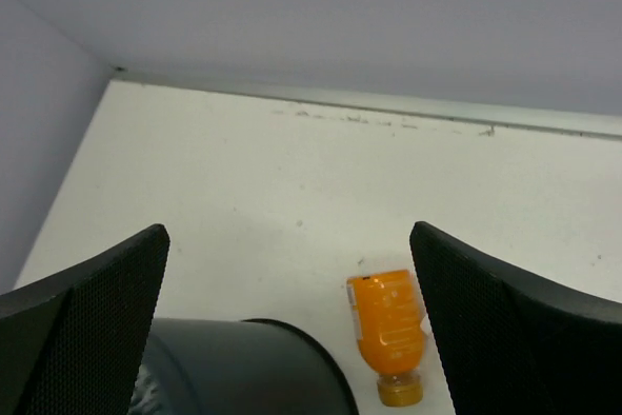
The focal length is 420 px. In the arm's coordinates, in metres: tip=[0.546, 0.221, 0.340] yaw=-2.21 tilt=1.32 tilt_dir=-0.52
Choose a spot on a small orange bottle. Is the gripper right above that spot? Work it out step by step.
Small orange bottle: at (384, 307)
Going straight down, the gripper lands at: (423, 302)
Offset right in the image: about -0.026 m
Offset up in the image: about -0.008 m
Image right, in the arm's axes = (cos(yaw), sin(yaw)) = (cos(-2.21), sin(-2.21)) = (-0.597, -0.803)
Image up, in the arm's axes = (-sin(yaw), cos(yaw)) = (0.803, -0.597)
Move = offset right * image right + offset up * image up = -0.026 * (-0.597, -0.803) + (-0.008) * (0.803, -0.597) = (0.009, 0.026) m
New position = tip + move = (0.546, 0.221) + (0.009, 0.026) = (0.555, 0.247) m
Length of the move = sqrt(0.009^2 + 0.026^2) = 0.028 m
Lined up (within 0.02 m)? 0.028 >= 0.02, so no
